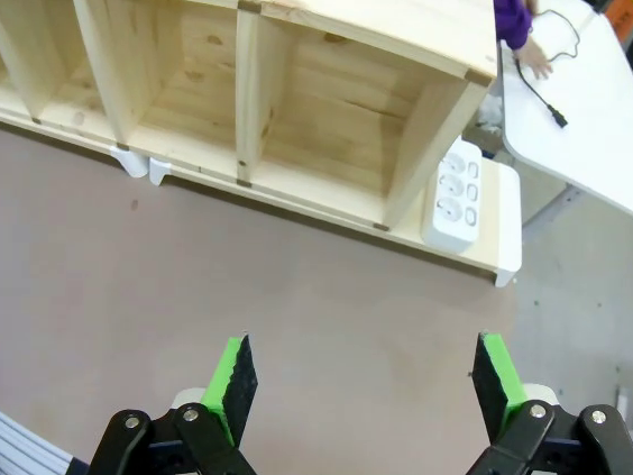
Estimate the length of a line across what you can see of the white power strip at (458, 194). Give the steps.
Actual size ≈ 7.7 cm
Edge pixels: (427, 193), (480, 196)
Size in the image = √((480 − 427)² + (196 − 193)²) = 53 px
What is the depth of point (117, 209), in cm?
51.6
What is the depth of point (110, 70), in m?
0.383
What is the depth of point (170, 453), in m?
0.087
